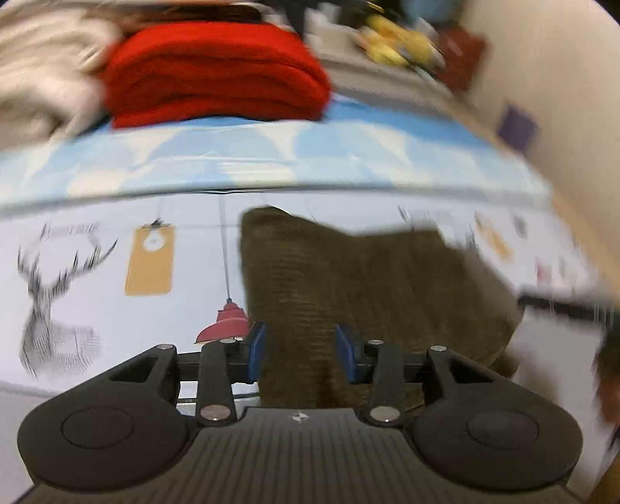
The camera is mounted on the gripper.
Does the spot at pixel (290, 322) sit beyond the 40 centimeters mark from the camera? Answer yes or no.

No

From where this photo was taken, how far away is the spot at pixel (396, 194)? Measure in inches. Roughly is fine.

21 inches

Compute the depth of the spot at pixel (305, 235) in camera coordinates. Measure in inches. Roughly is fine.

12 inches

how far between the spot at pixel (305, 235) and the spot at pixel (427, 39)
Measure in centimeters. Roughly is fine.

145 centimeters

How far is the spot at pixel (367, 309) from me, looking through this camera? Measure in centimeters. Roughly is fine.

28 centimeters

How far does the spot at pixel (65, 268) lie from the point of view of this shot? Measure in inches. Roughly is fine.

12 inches

